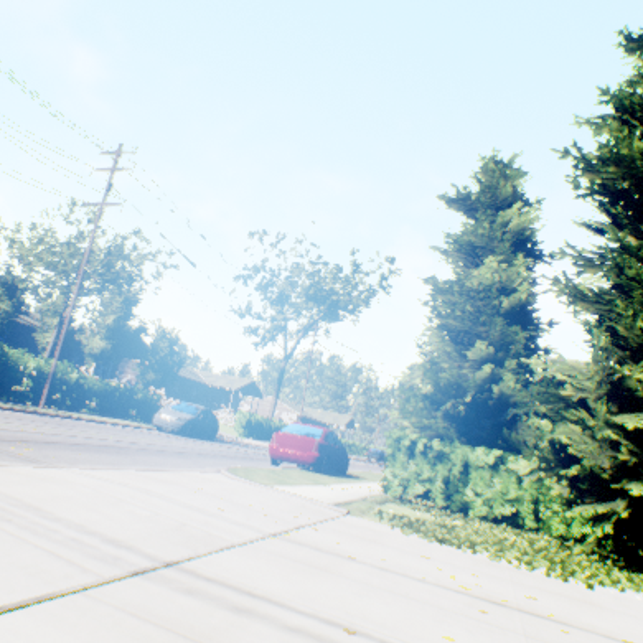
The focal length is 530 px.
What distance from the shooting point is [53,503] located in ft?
15.9

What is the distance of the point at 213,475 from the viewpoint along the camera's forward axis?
429 inches

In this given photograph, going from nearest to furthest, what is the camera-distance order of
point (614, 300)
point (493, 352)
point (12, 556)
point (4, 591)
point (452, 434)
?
point (4, 591) < point (12, 556) < point (614, 300) < point (452, 434) < point (493, 352)

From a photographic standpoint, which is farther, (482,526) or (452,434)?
(452,434)

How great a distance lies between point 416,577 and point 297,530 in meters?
1.71

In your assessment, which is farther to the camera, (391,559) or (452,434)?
(452,434)

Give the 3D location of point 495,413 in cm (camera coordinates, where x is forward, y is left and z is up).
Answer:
(1817, -536, -284)

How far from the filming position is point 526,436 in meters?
16.7

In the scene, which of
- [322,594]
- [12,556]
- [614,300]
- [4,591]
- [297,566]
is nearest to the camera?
[4,591]

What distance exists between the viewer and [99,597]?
3.11m

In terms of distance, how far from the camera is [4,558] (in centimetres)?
324

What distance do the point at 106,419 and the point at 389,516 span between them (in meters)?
16.4

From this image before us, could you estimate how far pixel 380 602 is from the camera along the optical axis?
4.59 m

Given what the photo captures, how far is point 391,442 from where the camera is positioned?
15.7 m

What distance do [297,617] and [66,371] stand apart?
2264cm

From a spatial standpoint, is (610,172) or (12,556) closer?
(12,556)

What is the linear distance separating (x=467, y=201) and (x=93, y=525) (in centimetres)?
1754

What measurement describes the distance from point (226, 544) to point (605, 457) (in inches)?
344

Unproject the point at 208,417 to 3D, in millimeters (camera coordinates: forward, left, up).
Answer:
(27831, 6144, -5053)

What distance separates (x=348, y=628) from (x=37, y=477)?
410 centimetres

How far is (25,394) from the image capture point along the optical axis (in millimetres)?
21860

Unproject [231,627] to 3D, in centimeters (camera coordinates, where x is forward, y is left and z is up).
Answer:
(322, 56, -179)

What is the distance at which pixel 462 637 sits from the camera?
423 centimetres
